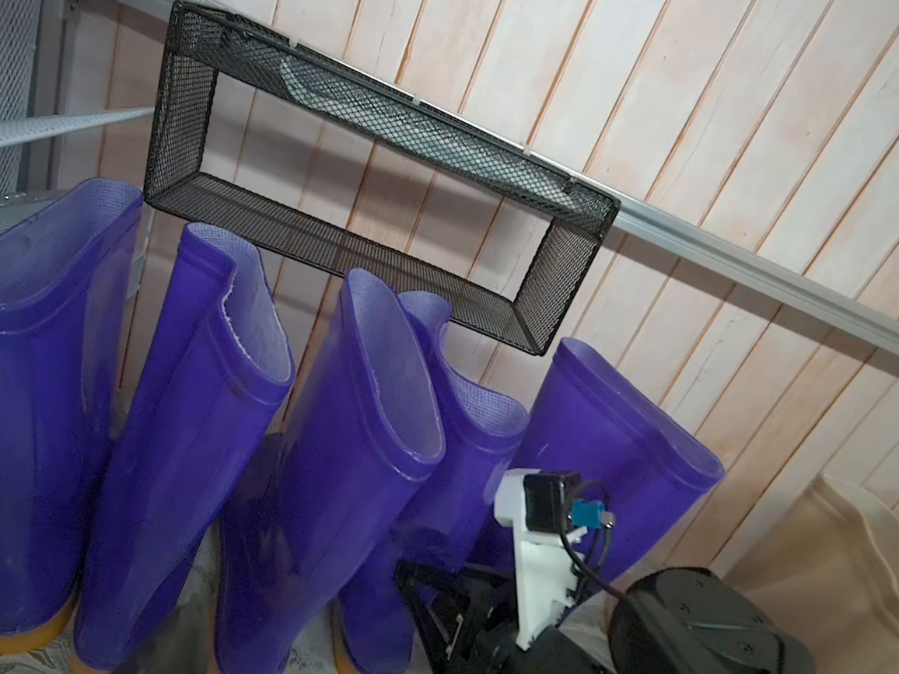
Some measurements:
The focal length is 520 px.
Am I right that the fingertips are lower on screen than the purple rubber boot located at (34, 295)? yes
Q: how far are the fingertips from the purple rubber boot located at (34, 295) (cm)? 22.2 cm
